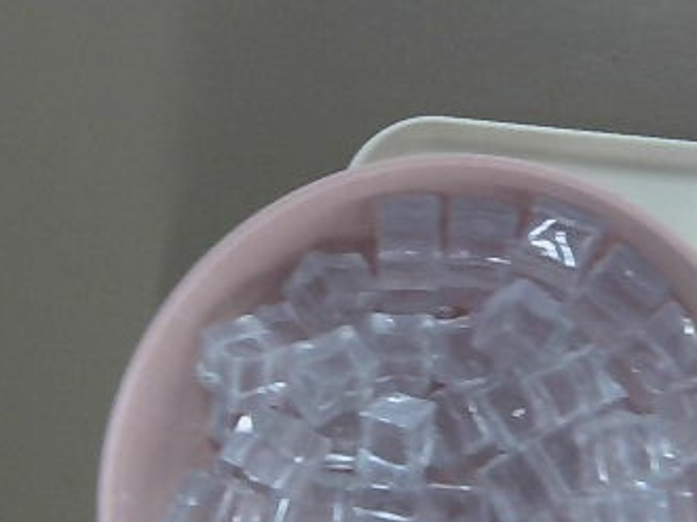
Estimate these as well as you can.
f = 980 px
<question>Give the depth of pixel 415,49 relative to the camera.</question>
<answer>38.4 centimetres.</answer>
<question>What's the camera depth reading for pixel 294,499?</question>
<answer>About 31.3 centimetres from the camera.</answer>
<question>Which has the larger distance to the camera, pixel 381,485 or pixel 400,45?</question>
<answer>Looks like pixel 400,45.</answer>
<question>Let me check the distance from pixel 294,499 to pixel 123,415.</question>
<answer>Just about 6.2 centimetres.</answer>
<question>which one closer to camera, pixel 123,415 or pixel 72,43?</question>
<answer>It's pixel 123,415.</answer>
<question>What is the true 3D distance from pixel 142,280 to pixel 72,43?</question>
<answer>Just about 10.0 centimetres.</answer>
